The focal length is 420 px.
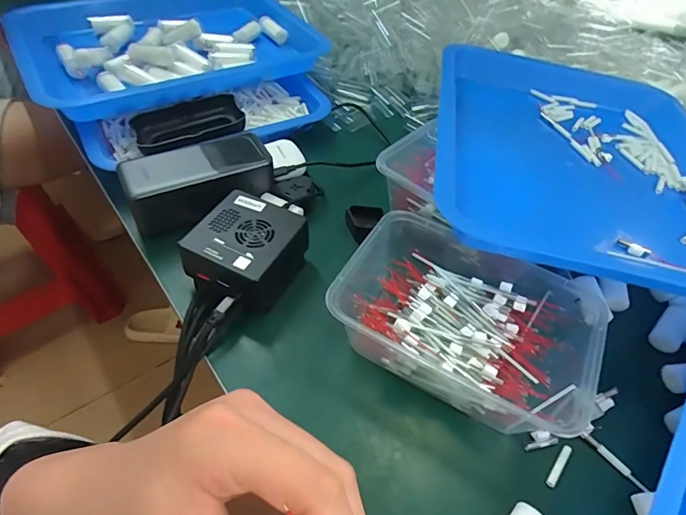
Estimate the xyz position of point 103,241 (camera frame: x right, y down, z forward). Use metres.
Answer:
(-0.704, -0.048, 1.236)

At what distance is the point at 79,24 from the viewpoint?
527 millimetres

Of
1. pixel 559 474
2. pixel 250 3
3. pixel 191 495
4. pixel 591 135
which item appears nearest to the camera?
pixel 191 495

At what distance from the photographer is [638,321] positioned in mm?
354

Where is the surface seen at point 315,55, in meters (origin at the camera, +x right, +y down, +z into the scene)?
(-0.034, -0.247, 0.515)

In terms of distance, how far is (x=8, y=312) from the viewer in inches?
36.96

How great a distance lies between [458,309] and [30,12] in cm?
60.9

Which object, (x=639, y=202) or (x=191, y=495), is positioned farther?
(x=639, y=202)

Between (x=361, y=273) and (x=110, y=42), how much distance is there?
1.471 ft

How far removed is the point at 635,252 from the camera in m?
0.32

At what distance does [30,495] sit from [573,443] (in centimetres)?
30.4

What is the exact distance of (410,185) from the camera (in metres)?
0.37

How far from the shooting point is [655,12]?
724mm

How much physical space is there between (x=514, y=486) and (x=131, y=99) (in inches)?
18.68

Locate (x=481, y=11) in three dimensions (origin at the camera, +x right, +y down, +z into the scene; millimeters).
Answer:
(184, -326, 557)

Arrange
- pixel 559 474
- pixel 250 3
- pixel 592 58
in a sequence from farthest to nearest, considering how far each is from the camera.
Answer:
pixel 250 3, pixel 592 58, pixel 559 474

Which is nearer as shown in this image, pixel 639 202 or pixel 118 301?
pixel 639 202

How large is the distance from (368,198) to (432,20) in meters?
0.31

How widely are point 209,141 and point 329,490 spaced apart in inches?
13.94

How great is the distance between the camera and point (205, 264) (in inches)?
12.53

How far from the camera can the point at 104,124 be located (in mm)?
467

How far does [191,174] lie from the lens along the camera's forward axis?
0.36 m
